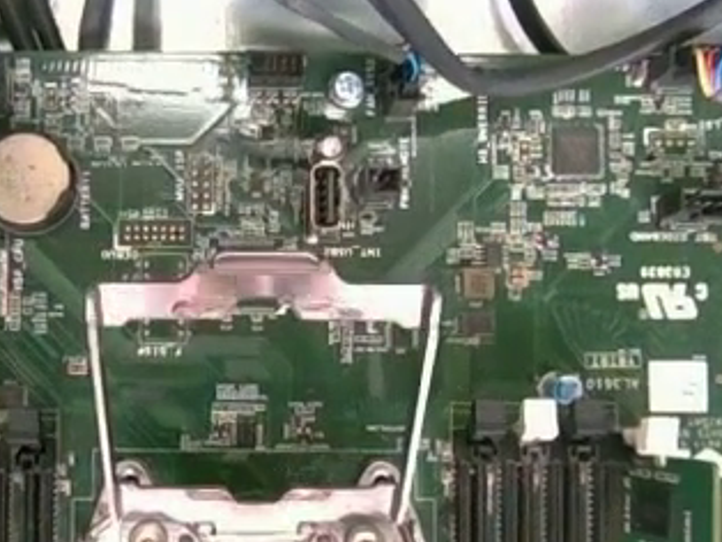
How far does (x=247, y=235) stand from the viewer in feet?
0.668

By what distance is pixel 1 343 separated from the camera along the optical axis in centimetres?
19.2

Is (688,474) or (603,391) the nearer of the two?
(688,474)

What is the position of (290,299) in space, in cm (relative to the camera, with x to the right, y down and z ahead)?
(-1.5, 0.6, 19.3)

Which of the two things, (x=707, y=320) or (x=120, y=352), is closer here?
(x=120, y=352)

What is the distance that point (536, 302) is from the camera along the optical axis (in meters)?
0.211

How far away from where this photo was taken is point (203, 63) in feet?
0.680

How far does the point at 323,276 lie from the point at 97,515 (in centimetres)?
7.1

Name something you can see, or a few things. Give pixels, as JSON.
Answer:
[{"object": "cover", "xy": [265, 288]}]

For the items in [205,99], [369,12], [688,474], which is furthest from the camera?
[369,12]

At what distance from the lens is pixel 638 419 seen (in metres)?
0.211

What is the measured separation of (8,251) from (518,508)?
0.412 feet

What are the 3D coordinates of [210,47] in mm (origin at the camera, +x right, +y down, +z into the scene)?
(-36, -53, 221)

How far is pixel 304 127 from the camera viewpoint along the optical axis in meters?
0.209

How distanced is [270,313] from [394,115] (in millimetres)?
53

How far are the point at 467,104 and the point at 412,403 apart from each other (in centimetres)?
6.8

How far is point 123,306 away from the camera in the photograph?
0.187 m

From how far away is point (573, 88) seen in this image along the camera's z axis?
0.219 m
